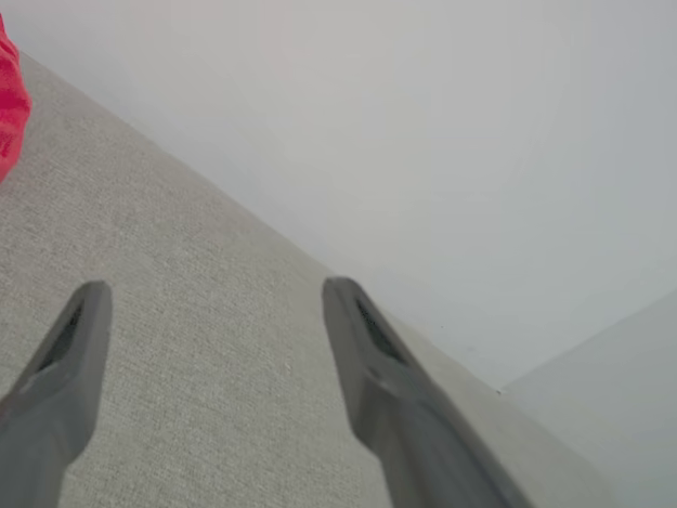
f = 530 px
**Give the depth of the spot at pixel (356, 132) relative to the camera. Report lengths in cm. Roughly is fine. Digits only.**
60

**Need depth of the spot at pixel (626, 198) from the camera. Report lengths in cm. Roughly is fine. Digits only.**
74

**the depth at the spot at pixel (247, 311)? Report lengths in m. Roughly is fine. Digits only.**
0.33

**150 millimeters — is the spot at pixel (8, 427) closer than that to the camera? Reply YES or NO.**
YES

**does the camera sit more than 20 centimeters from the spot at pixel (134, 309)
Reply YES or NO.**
YES

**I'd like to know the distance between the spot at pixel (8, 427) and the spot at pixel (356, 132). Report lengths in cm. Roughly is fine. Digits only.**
56

